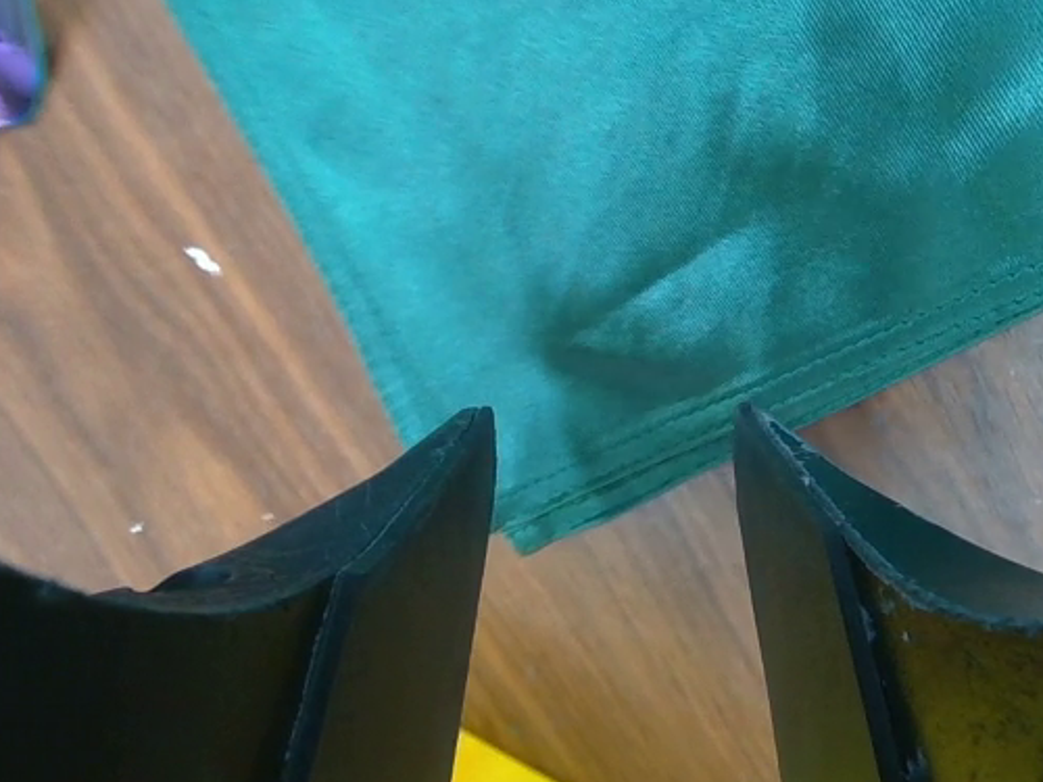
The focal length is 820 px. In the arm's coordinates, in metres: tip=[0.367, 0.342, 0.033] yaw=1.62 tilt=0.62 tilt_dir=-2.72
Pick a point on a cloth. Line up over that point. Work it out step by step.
Cloth: pixel (651, 119)
Spot straight below the gripper: (634, 389)
Offset right in the picture ≈ 0.003 m
Offset up in the picture ≈ 0.053 m
Picture right, in the arm's axes = (cos(yaw), sin(yaw)) = (cos(1.62), sin(1.62)) = (-0.049, 0.999)
Picture up, in the arm's axes = (-sin(yaw), cos(yaw)) = (-0.999, -0.049)
Move = offset right * picture right + offset up * picture up = 0.003 * (-0.049, 0.999) + 0.053 * (-0.999, -0.049) = (-0.053, 0.000) m
Goal = tip + move = (0.367, 0.342) + (-0.053, 0.000) = (0.314, 0.342) m
Length of the move = sqrt((-0.053)^2 + 0.000^2) = 0.053 m
Lined up to begin with (within 0.02 m)? 0.053 >= 0.02, so no
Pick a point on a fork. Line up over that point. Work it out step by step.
Fork: pixel (3, 46)
Spot straight below the gripper: (634, 389)
Offset right in the picture ≈ -0.145 m
Offset up in the picture ≈ 0.066 m
Picture right, in the arm's axes = (cos(yaw), sin(yaw)) = (cos(1.62), sin(1.62)) = (-0.049, 0.999)
Picture up, in the arm's axes = (-sin(yaw), cos(yaw)) = (-0.999, -0.049)
Move = offset right * picture right + offset up * picture up = -0.145 * (-0.049, 0.999) + 0.066 * (-0.999, -0.049) = (-0.059, -0.148) m
Goal = tip + move = (0.367, 0.342) + (-0.059, -0.148) = (0.308, 0.194) m
Length of the move = sqrt((-0.059)^2 + (-0.148)^2) = 0.159 m
Lined up to begin with (within 0.02 m)? 0.159 >= 0.02, so no
